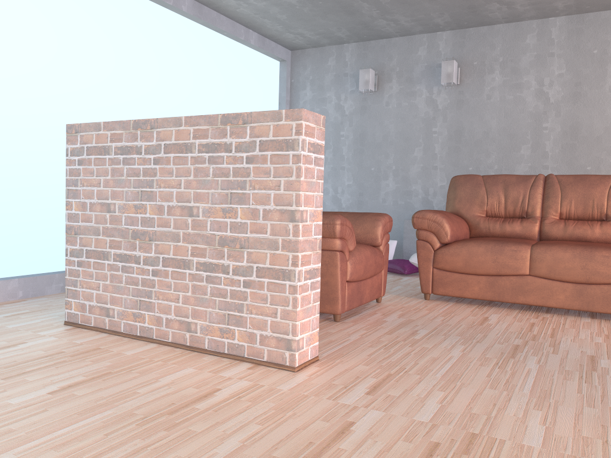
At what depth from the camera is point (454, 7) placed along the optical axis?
4.75 meters

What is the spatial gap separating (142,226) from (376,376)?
1.28 metres

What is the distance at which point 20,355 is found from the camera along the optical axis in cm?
226

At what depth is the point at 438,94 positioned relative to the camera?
5.46 m

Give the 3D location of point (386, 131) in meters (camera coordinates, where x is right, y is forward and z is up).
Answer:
(0.88, 5.74, 1.06)

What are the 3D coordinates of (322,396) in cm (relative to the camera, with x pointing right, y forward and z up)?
(6, 188, -60)

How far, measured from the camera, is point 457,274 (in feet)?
12.2

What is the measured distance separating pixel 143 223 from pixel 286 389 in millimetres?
1098

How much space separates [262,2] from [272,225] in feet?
10.8

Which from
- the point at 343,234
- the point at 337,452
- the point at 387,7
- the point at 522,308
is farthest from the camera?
the point at 387,7

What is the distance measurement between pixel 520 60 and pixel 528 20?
37 cm

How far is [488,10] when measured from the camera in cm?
480

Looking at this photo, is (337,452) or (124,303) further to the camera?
(124,303)

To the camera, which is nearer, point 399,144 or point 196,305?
point 196,305

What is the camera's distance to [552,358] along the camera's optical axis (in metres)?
2.44

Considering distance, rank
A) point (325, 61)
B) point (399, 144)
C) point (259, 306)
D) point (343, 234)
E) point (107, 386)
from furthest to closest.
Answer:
point (325, 61) > point (399, 144) > point (343, 234) > point (259, 306) > point (107, 386)

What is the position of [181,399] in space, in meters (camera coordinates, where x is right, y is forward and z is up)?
(-0.43, 1.82, -0.58)

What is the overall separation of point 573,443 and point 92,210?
90.6 inches

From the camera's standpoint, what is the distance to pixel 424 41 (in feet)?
18.1

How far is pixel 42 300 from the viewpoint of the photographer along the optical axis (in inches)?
135

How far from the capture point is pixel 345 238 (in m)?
3.03

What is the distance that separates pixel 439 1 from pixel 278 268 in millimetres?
3510

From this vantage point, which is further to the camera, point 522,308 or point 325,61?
point 325,61
